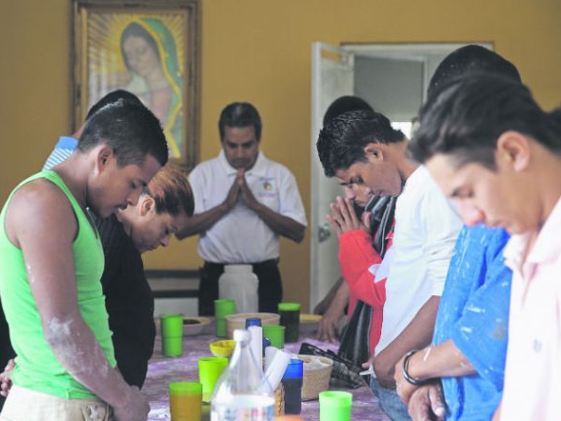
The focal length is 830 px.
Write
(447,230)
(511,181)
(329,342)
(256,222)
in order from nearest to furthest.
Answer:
(511,181)
(447,230)
(329,342)
(256,222)

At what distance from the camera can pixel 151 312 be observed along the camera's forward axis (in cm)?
201

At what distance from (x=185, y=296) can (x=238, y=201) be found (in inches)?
24.9

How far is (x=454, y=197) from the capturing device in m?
1.14

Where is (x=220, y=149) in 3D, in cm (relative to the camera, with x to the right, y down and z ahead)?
(-37, -38, 515)

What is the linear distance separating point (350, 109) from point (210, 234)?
126cm

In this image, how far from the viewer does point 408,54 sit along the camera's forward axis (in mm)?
5171

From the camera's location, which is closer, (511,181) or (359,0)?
(511,181)

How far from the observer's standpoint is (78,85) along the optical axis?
516 centimetres

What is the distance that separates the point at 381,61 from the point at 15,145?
2.49 metres

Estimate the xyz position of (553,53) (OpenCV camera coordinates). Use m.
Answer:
(1.70, -0.98, 5.11)

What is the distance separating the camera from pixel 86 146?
5.34 ft

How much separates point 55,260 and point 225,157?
122 inches

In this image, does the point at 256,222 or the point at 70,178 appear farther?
the point at 256,222

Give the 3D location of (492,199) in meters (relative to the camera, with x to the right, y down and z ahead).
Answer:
(0.28, -0.02, 1.09)

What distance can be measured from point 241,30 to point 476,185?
423cm

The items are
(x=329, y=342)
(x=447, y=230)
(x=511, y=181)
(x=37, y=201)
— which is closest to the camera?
(x=511, y=181)

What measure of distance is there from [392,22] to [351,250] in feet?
10.1

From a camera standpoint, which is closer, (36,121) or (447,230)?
(447,230)

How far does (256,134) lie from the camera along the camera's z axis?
436 cm

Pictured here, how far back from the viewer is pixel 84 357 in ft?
5.01

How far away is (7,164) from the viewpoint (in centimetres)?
518

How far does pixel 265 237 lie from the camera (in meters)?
4.44
